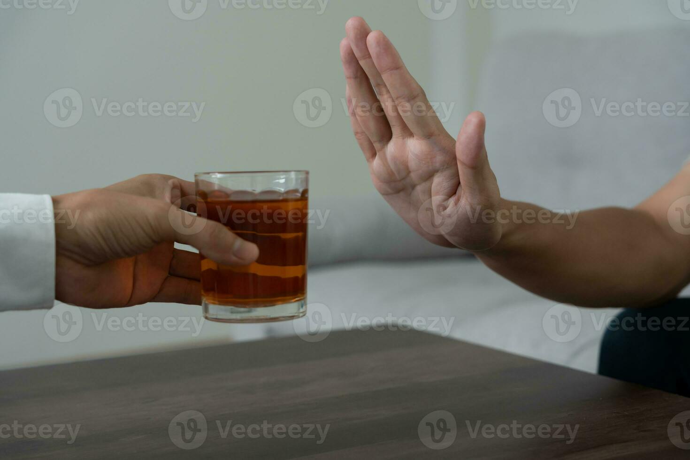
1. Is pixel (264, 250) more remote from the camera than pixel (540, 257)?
no
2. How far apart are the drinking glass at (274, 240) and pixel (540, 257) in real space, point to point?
about 32.2 centimetres
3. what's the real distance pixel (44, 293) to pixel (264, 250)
about 15.4 centimetres
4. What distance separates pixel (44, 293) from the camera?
about 69.2 centimetres
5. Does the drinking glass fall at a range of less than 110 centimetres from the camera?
yes
